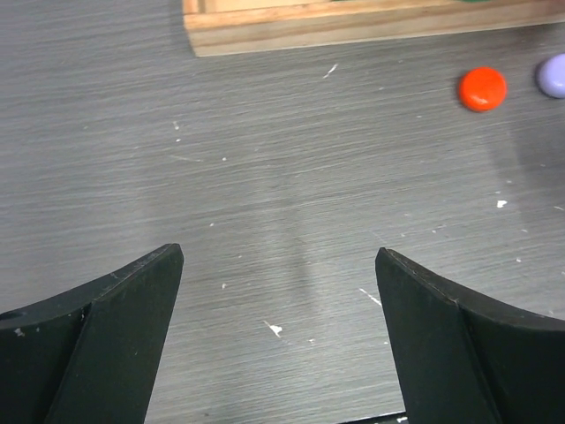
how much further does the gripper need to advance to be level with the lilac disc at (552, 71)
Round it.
28 centimetres
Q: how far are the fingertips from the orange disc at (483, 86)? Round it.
35 centimetres
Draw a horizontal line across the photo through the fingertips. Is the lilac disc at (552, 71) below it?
no
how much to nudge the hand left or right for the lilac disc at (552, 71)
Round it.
right 30 centimetres
